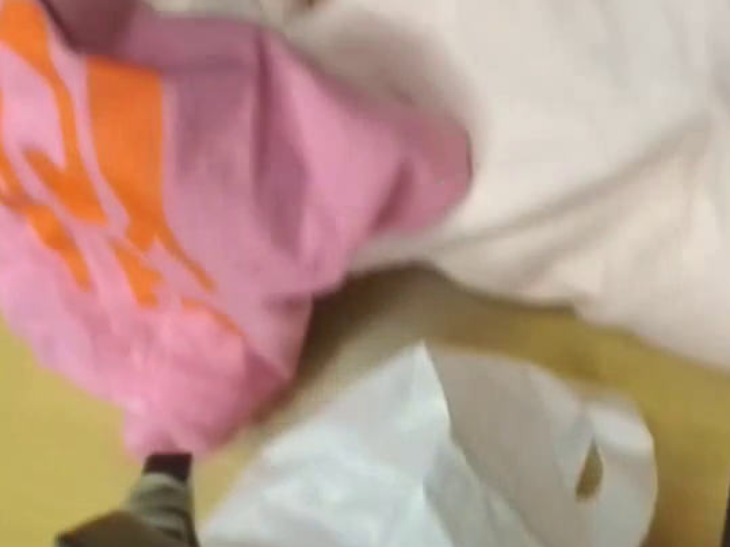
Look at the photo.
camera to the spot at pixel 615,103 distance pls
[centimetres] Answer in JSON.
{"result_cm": 24.2}
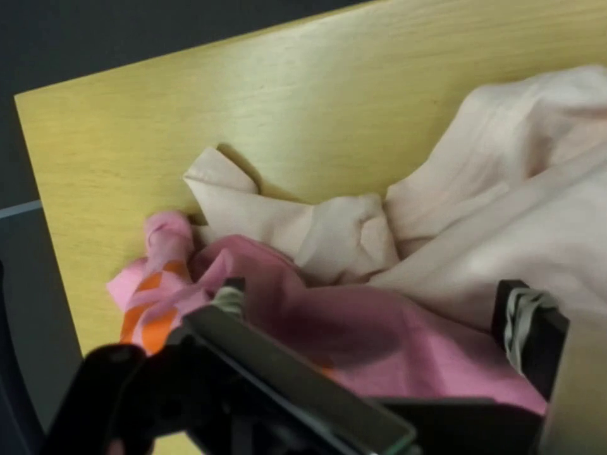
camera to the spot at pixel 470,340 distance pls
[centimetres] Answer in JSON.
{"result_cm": 16.2}
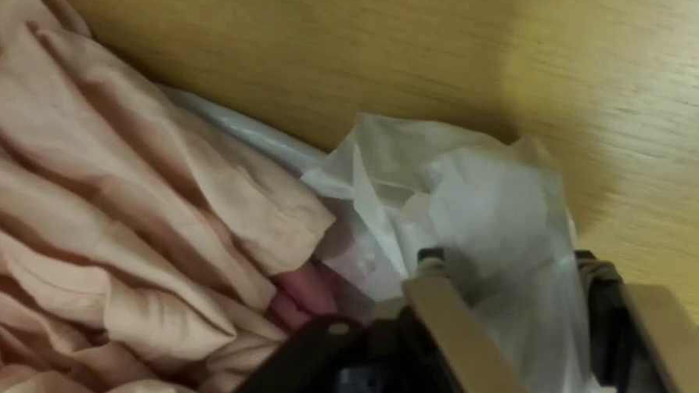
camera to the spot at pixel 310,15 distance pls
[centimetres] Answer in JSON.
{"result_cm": 20.5}
